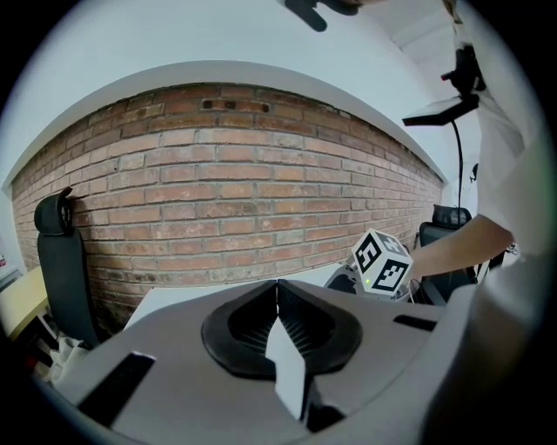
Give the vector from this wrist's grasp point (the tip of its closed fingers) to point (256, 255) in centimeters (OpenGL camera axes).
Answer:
(-8.3, -7.5, -35.4)

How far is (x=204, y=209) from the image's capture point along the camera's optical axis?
0.386 m

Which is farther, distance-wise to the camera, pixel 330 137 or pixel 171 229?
pixel 330 137

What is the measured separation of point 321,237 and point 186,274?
0.545 m

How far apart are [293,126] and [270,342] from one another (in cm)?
65.6

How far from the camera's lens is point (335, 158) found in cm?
49.4

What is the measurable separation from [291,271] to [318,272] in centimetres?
11.9

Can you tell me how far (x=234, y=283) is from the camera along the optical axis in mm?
458

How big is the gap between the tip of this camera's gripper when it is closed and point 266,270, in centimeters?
40.7

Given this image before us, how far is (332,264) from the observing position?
1.921 feet

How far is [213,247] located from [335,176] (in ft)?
1.775

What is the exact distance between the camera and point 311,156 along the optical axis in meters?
0.460

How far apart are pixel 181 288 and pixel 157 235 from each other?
8.38 inches

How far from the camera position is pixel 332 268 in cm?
56.2

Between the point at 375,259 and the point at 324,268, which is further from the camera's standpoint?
the point at 324,268

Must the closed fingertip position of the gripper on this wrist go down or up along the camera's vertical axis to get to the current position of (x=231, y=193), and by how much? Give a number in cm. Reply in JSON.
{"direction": "up", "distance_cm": 13.8}

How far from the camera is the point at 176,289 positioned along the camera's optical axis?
38.0cm

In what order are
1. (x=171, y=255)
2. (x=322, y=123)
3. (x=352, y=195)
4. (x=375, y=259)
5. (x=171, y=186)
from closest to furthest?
1. (x=375, y=259)
2. (x=171, y=186)
3. (x=171, y=255)
4. (x=322, y=123)
5. (x=352, y=195)

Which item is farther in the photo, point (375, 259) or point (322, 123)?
point (322, 123)

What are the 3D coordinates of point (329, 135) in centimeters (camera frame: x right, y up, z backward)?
(21.6, 35.0, -46.6)

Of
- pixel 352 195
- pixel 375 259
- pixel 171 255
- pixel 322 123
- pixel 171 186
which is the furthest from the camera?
pixel 352 195

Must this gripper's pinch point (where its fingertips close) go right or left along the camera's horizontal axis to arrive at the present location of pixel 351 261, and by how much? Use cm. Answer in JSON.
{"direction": "right", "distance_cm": 12.9}

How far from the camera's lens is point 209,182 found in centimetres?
37.7

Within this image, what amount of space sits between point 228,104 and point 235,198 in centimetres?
32.3

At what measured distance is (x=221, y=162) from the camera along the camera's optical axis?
1.236 ft

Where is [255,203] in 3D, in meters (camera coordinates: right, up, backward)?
(-0.072, 0.054, -0.430)

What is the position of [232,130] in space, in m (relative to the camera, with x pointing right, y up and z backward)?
(-0.142, 0.287, -0.363)
